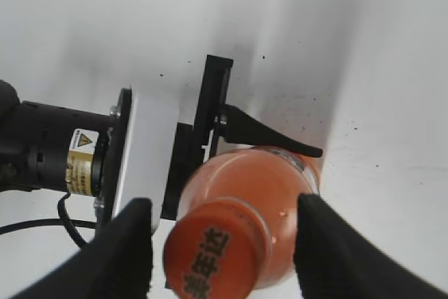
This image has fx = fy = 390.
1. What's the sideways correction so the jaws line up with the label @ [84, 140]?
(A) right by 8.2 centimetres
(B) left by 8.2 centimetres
B
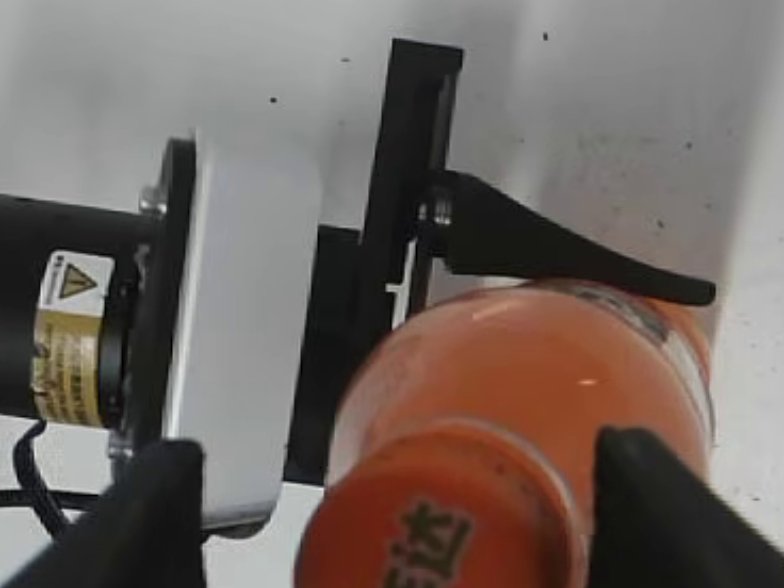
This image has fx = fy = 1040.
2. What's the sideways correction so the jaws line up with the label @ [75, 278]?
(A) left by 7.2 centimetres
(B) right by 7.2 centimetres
A
